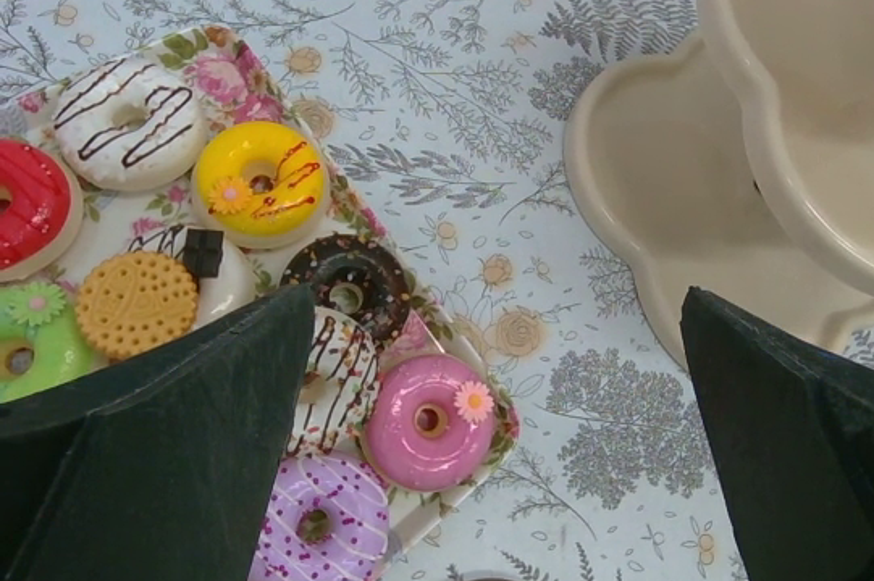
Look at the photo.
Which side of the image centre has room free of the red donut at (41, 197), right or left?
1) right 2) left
1) right
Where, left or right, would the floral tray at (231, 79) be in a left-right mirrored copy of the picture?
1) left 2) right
2) right
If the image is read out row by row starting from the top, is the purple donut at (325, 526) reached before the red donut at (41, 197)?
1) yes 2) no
2) no
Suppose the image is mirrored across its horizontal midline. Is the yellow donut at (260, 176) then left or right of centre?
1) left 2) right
1) left
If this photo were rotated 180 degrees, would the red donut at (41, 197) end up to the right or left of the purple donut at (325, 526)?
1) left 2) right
2) right
